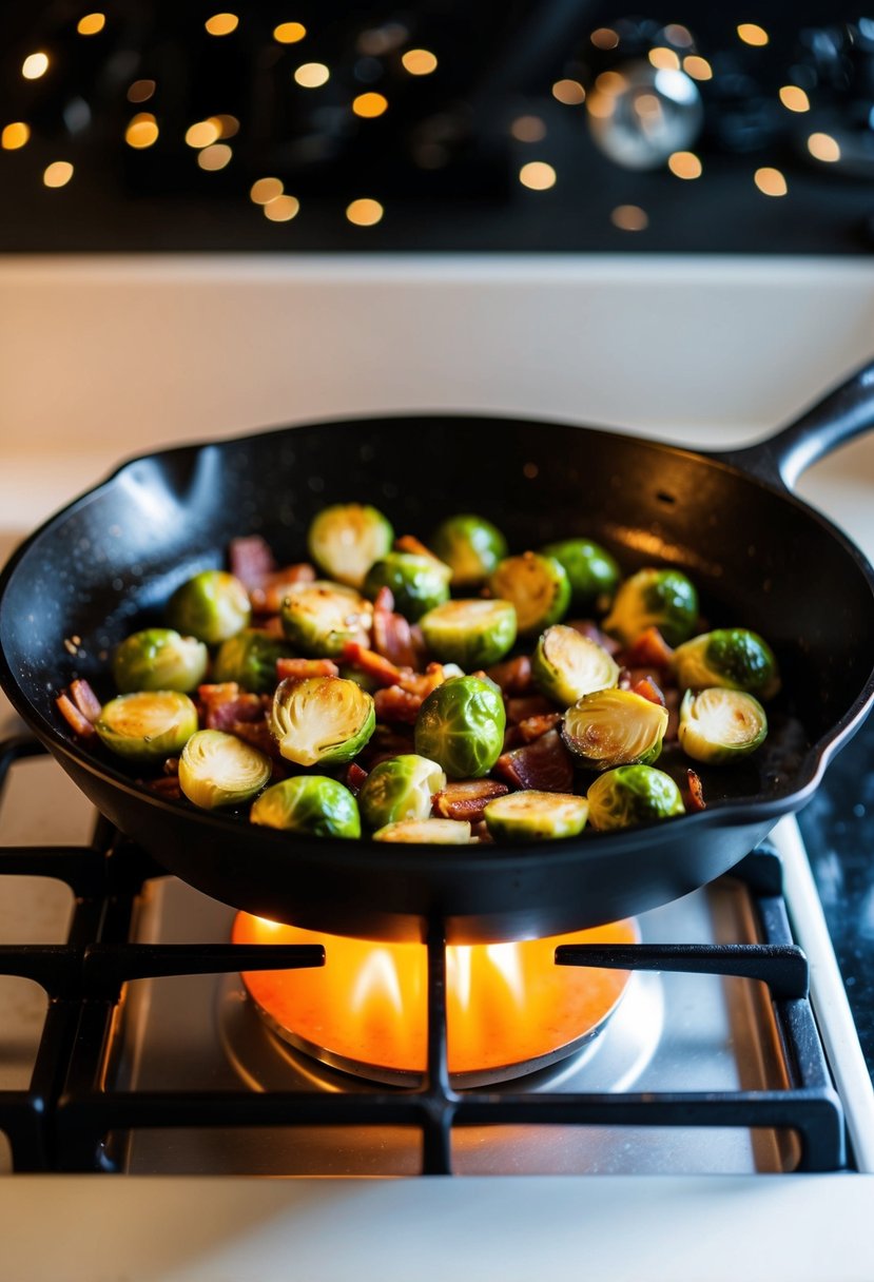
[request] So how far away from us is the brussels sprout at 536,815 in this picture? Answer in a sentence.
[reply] The z-distance from the camera to the brussels sprout at 536,815 is 63.4cm.
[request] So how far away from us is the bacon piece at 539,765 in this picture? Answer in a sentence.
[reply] The z-distance from the camera to the bacon piece at 539,765 is 69.8cm.
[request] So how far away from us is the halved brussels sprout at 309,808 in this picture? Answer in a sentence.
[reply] The z-distance from the camera to the halved brussels sprout at 309,808 is 64.1cm.
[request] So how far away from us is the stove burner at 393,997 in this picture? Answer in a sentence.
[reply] The z-distance from the camera to the stove burner at 393,997 is 66.4cm.
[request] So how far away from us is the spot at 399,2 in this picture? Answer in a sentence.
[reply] The z-distance from the camera to the spot at 399,2 is 90.8cm.
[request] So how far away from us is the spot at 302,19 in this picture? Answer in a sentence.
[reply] The z-distance from the camera to the spot at 302,19 is 90.8cm.
